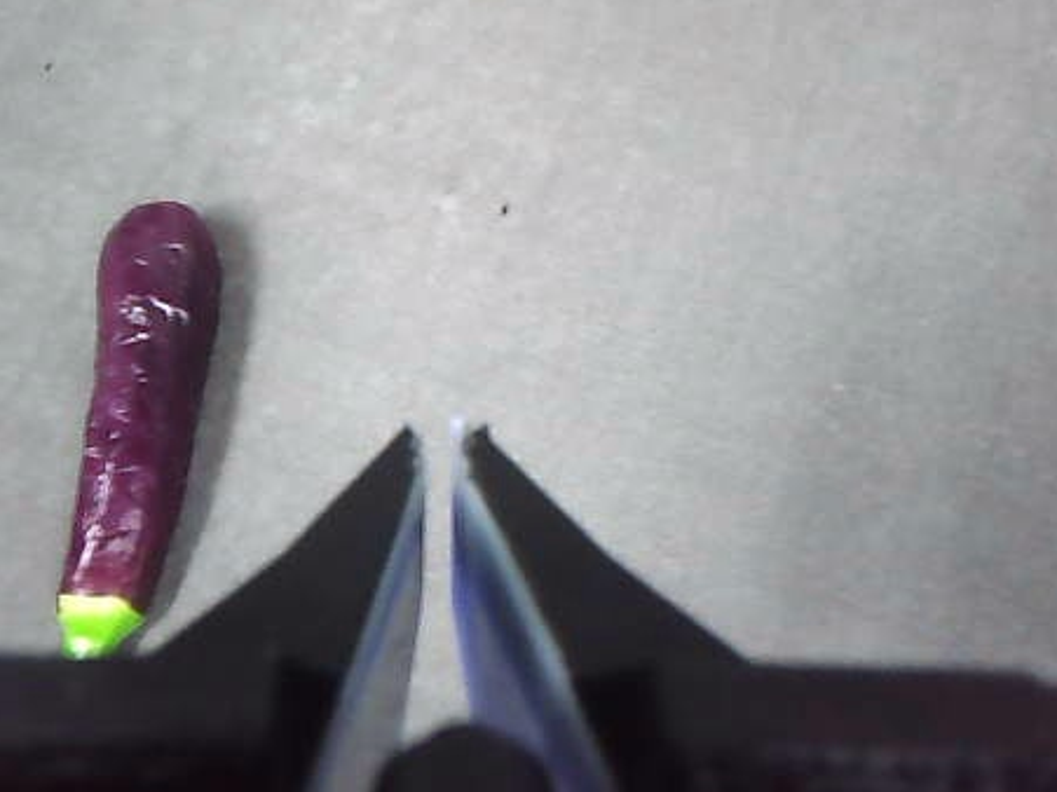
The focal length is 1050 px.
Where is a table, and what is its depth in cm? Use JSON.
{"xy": [807, 228], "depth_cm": 40.3}
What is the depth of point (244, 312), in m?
0.405
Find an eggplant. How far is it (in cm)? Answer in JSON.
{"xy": [146, 394], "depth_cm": 35.2}
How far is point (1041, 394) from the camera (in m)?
0.368
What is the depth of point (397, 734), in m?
0.106
